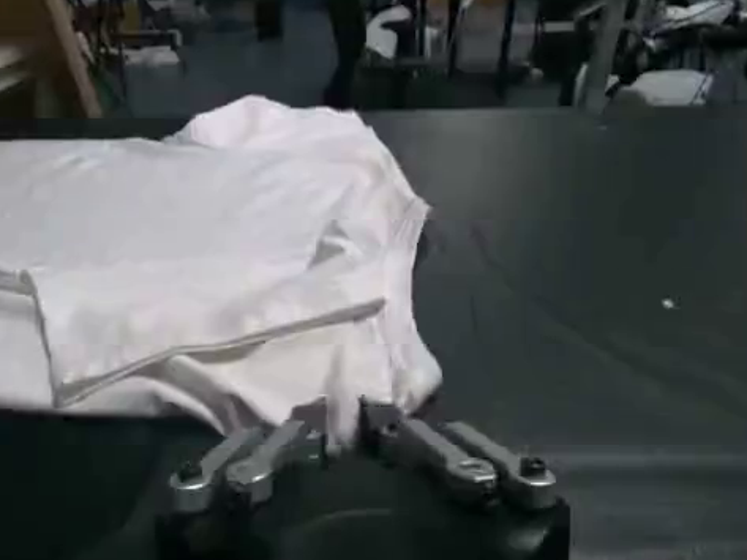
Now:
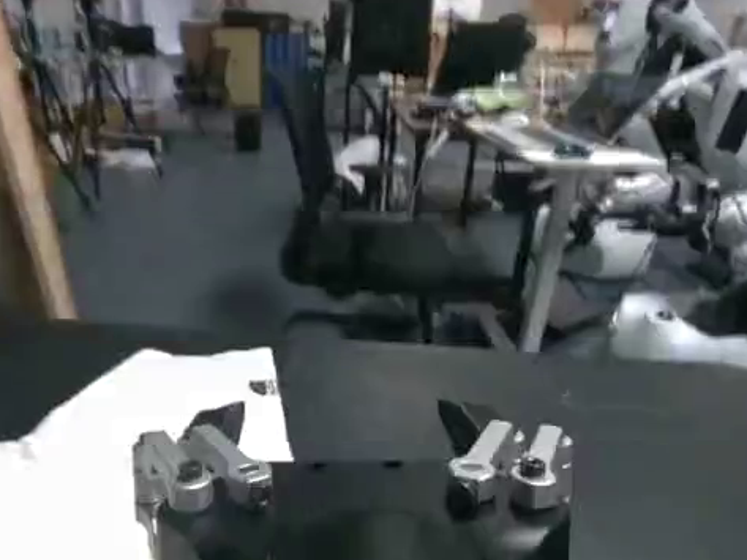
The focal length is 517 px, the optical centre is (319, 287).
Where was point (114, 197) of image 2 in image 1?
[142, 91]
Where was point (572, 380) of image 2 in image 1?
[609, 122]
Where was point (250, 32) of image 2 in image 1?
out of view
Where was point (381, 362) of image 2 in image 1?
[431, 121]
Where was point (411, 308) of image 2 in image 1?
hidden
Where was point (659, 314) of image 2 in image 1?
hidden
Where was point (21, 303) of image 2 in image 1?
hidden
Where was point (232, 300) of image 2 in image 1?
hidden
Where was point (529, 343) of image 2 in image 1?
hidden
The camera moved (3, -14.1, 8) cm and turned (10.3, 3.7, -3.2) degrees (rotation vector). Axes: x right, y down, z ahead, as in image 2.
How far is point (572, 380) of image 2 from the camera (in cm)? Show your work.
Match in image 1: (609, 122)
Lens distortion: small
With the camera's turn undone = (609, 122) rotated by (-10.3, -3.7, 3.2) degrees = (563, 238)
Parallax in y = 238 - 380 = -142 px
Pixels from centre = 238 - 287 = -49 px
Depth = (focal length * move down - pixels from centre * move ahead) / parallax = (517 * (-14.1) - (-49) * 8) / (-142) = (-7289.7 - (-392)) / (-142) = -6897.7 / (-142) = 48.6 cm
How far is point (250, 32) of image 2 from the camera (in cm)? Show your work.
Match in image 1: out of view, so can't triangulate
Estimated depth ≈ 644.9 cm
